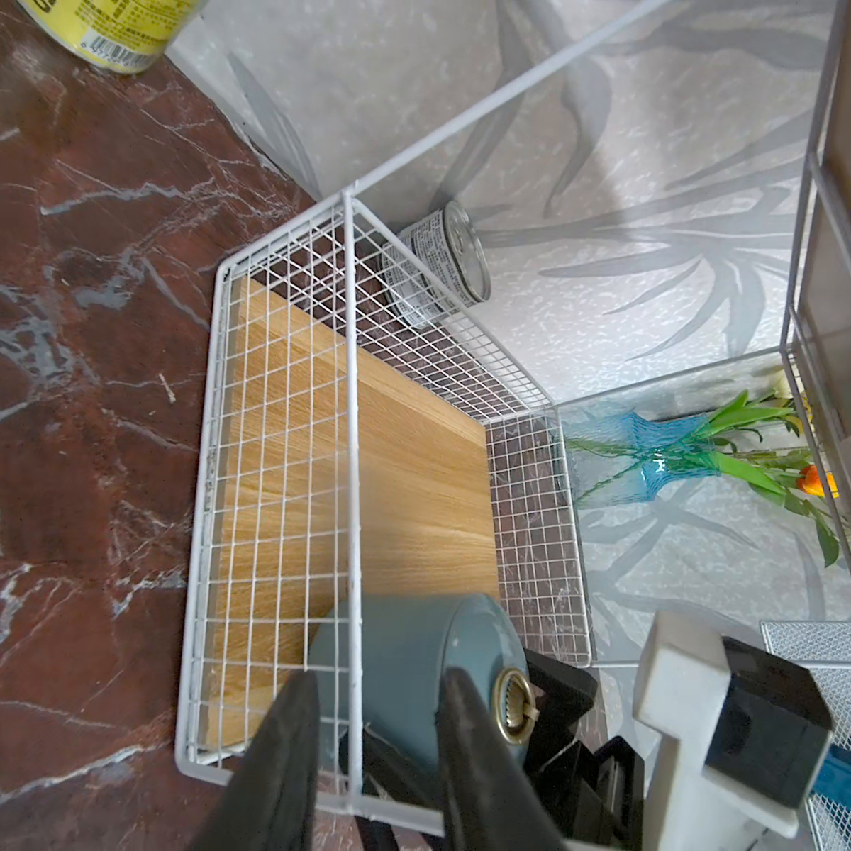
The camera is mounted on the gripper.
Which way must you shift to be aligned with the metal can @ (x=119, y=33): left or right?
left
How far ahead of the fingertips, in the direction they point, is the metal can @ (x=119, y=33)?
6.7 inches
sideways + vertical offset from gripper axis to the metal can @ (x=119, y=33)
4.0 inches left; 5.2 inches up
